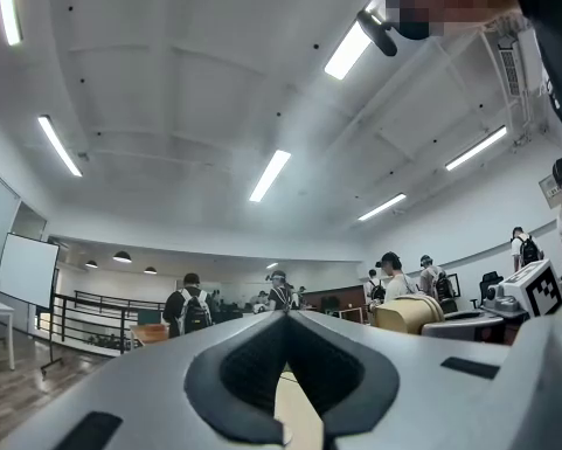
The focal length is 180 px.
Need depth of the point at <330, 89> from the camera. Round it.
81 inches
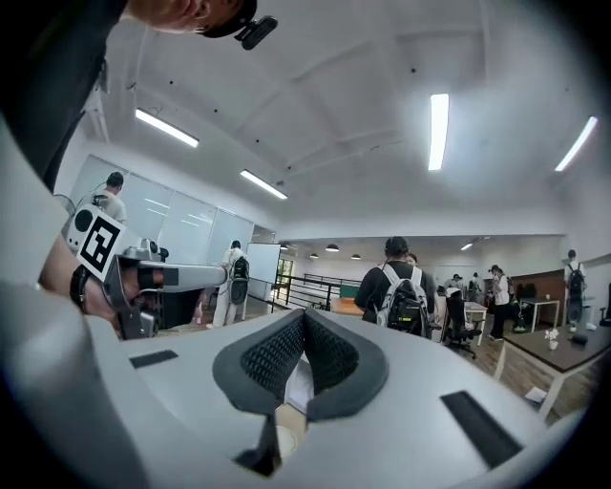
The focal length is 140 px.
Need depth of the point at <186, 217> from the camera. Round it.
110 inches
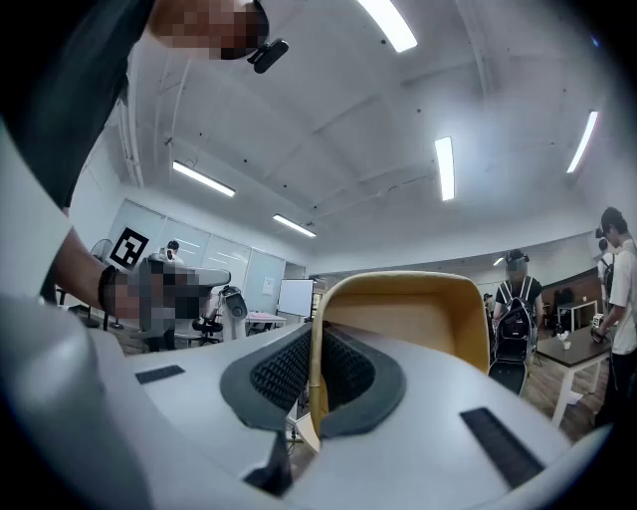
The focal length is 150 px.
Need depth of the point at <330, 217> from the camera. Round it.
178 inches
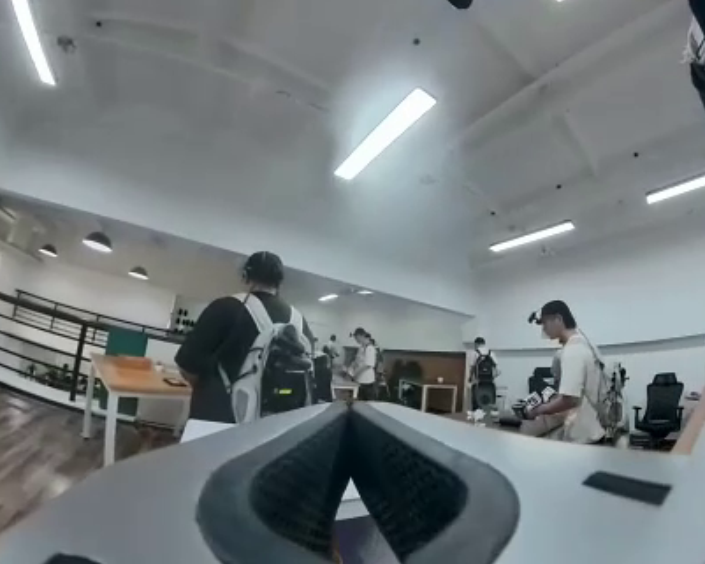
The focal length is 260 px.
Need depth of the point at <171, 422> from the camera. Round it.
97 inches
